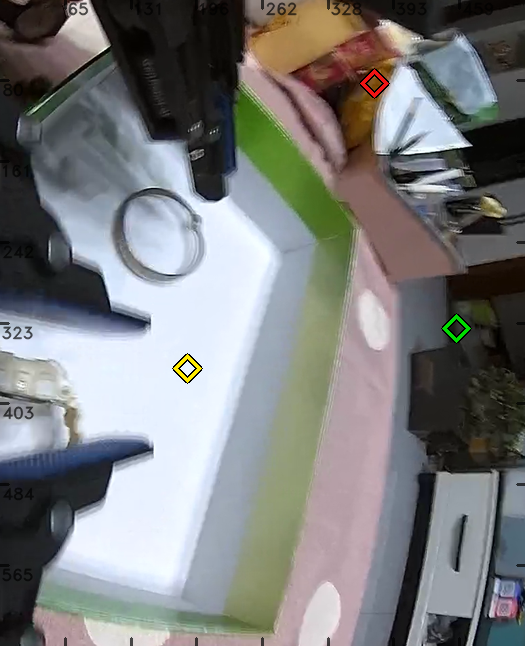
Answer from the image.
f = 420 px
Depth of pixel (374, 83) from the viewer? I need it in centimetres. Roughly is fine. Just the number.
43
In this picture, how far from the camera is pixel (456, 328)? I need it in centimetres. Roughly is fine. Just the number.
263
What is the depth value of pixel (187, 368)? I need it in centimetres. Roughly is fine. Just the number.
25
